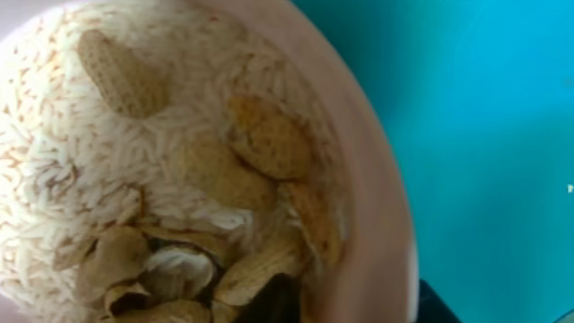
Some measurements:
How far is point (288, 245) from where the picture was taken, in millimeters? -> 105 mm
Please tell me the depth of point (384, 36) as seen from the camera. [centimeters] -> 11.2 cm
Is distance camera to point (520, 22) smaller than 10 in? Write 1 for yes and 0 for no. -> 1
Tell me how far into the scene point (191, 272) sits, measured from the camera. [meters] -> 0.112 m
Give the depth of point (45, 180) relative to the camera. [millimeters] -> 113 mm
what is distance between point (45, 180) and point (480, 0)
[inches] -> 4.2 in
